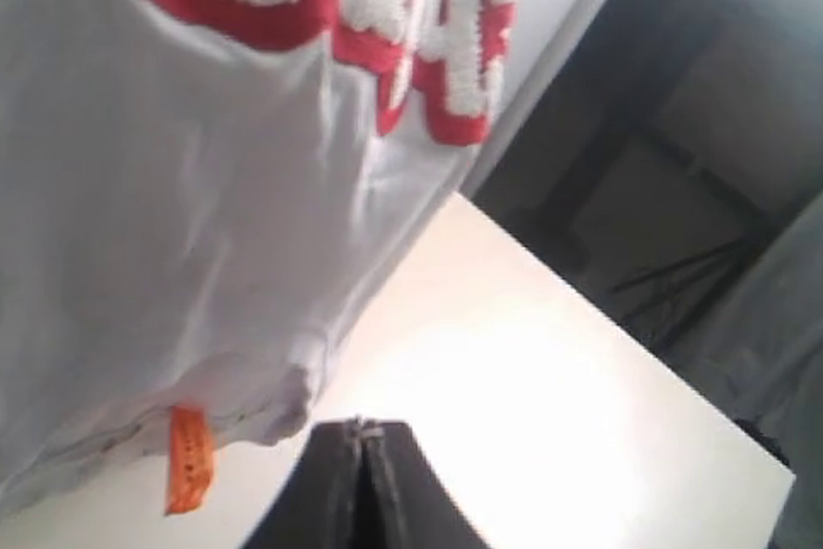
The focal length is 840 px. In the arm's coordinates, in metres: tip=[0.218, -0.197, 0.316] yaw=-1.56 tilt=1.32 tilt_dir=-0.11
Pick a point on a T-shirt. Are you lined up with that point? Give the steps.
T-shirt: at (104, 212)
Spot straight below the gripper: below the picture
Gap right in the picture: about -0.051 m
Gap up in the picture: about 0.130 m
Picture right, in the arm's axes = (cos(yaw), sin(yaw)) = (cos(-1.56), sin(-1.56)) = (0.011, -1.000)
Picture up, in the arm's axes = (-sin(yaw), cos(yaw)) = (1.000, 0.011)
Move = gap right * picture right + gap up * picture up = -0.051 * (0.011, -1.000) + 0.130 * (1.000, 0.011) = (0.129, 0.052) m
Target = tip + move = (0.218, -0.197) + (0.129, 0.052) = (0.347, -0.145) m
Distance to move = sqrt(0.129^2 + 0.052^2) = 0.139 m
Lined up (within 0.02 m)? 0.139 >= 0.02, so no
